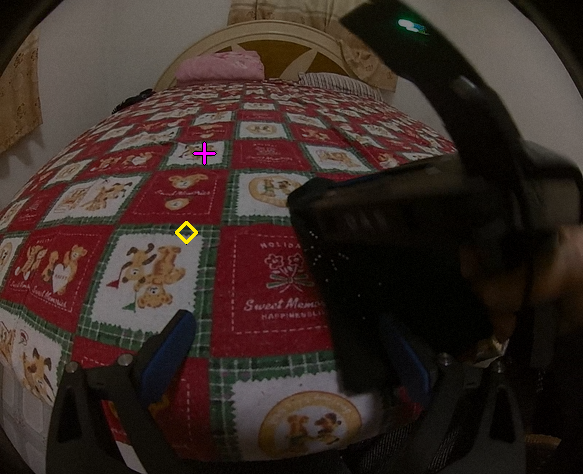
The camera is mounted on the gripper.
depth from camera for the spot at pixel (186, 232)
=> 6.0 inches
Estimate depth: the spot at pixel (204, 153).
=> 10.0 inches
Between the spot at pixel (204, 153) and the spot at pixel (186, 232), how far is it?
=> 6.0 inches
